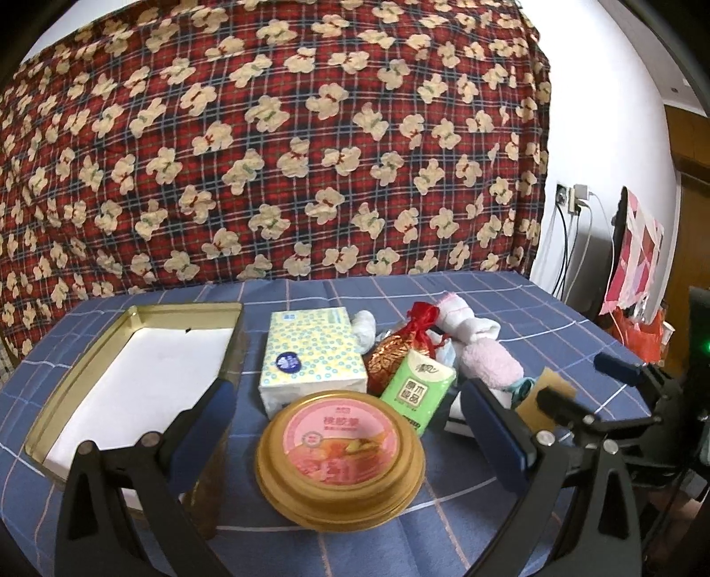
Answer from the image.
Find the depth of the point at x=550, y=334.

about 38.0 cm

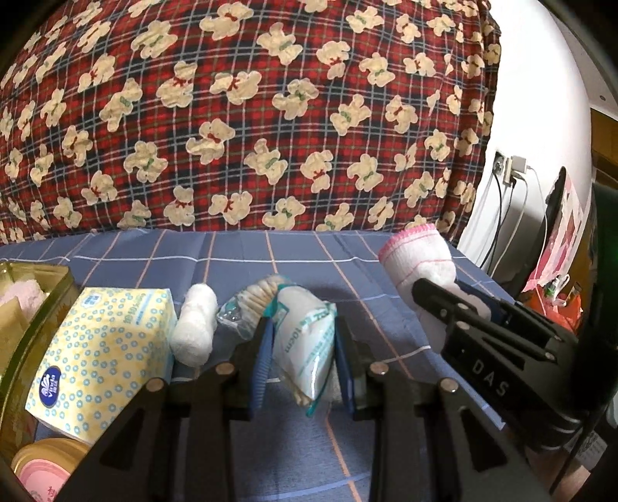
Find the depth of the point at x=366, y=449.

about 12.3 cm

